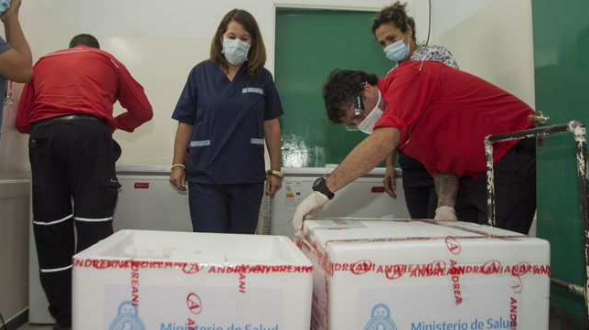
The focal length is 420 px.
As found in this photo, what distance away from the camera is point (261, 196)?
60.5 inches

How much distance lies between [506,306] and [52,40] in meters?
2.14

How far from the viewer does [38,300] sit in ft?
5.37

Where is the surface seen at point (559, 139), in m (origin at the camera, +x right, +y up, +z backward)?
(0.73, 0.07, -1.18)

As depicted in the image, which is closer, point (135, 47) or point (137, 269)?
point (137, 269)

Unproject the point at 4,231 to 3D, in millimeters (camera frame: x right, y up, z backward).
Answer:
(-1098, -252, -1537)

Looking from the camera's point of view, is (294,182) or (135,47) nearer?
(294,182)

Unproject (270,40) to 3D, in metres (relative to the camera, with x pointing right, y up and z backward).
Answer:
(-0.14, 0.71, -2.37)

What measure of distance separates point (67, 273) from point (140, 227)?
369mm

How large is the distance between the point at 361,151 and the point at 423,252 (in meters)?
0.41

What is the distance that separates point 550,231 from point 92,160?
1.44 metres

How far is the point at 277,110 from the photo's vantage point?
1.63 m

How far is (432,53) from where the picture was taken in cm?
161

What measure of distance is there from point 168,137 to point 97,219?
1.00 metres

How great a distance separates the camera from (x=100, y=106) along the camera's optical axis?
143 cm

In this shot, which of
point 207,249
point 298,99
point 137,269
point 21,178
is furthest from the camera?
point 298,99

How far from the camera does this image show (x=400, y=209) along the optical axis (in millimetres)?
1942

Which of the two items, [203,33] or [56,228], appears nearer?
[56,228]

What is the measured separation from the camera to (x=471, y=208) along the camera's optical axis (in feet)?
4.44

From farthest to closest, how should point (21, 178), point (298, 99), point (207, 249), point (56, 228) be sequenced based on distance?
1. point (298, 99)
2. point (21, 178)
3. point (56, 228)
4. point (207, 249)

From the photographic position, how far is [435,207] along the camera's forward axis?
61.5 inches

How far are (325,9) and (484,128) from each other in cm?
155

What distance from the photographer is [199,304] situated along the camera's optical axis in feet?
1.94
